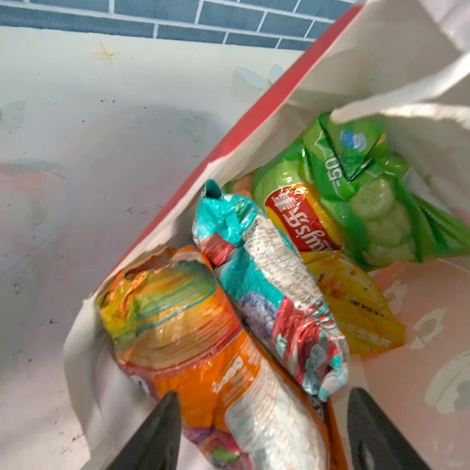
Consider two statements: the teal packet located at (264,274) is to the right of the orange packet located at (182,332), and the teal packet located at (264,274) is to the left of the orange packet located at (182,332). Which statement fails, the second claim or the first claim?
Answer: The second claim.
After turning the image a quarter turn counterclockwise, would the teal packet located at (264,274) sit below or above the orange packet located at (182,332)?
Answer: Above.
